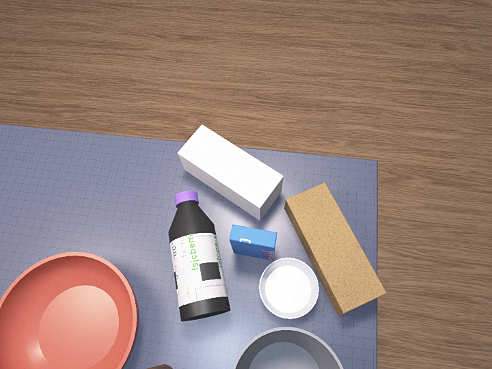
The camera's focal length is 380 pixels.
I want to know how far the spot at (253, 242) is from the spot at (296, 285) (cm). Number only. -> 10
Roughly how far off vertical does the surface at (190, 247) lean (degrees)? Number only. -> 87
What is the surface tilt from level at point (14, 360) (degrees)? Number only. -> 50
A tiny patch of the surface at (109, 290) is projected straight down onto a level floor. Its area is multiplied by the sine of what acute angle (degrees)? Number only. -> 62
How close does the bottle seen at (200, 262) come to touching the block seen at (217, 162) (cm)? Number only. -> 2
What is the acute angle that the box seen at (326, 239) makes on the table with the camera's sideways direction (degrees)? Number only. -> 67
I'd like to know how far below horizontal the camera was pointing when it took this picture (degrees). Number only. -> 68
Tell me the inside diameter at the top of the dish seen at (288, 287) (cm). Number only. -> 7
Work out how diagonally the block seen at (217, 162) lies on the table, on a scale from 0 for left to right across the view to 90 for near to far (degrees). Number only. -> 36
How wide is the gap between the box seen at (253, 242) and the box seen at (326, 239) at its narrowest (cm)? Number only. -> 3
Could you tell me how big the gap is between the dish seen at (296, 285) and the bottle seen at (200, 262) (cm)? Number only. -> 4
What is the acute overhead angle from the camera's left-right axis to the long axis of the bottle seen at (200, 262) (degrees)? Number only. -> 78
